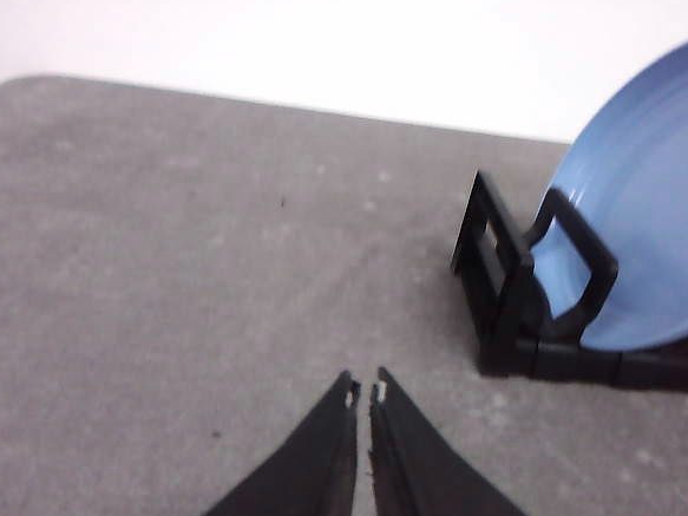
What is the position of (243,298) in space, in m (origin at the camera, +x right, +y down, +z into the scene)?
(-0.064, 0.026, 0.348)

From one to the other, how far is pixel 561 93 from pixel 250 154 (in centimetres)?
41.7

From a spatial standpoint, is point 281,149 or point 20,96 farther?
point 20,96

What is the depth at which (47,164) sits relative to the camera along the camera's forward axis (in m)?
0.478

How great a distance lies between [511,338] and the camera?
11.84 inches

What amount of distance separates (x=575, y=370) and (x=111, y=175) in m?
0.398

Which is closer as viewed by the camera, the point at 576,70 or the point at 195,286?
the point at 195,286

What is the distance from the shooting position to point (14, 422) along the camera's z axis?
0.818 feet

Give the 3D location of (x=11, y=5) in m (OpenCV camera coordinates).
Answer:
(-0.398, -0.302, 0.656)

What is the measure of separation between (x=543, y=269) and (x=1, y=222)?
384 mm

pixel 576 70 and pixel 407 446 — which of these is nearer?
pixel 407 446

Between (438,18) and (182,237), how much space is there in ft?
1.429

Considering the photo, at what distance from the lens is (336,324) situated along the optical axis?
33.6 cm

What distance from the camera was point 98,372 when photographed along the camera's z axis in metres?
0.281

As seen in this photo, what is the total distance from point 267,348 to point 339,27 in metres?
0.483

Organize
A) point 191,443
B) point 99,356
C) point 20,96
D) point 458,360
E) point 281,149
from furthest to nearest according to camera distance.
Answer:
point 20,96
point 281,149
point 458,360
point 99,356
point 191,443

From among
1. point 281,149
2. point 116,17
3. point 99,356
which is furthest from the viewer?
point 116,17

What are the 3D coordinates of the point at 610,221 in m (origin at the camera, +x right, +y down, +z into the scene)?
(0.183, -0.025, 0.362)

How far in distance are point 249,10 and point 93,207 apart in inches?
13.83

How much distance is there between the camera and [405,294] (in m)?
0.373

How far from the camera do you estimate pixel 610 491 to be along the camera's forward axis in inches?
9.94

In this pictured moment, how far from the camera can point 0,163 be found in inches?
18.47

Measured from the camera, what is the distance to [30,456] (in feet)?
0.773
